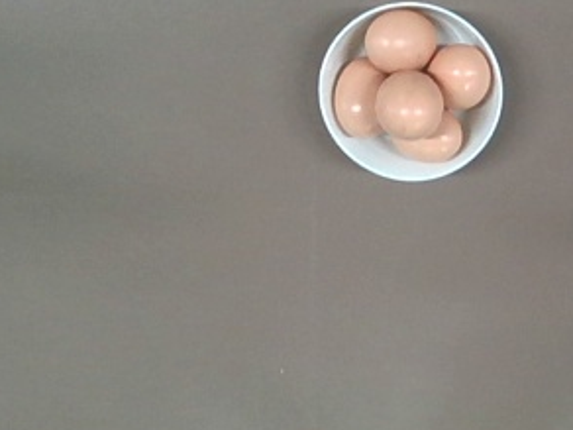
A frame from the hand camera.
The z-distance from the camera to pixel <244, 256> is 62 centimetres.
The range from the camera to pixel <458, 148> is 50 centimetres.
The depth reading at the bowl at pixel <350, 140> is 51 centimetres.
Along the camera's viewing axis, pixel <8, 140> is 62 centimetres out.
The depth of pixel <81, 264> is 65 centimetres.
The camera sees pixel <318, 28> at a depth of 53 centimetres.
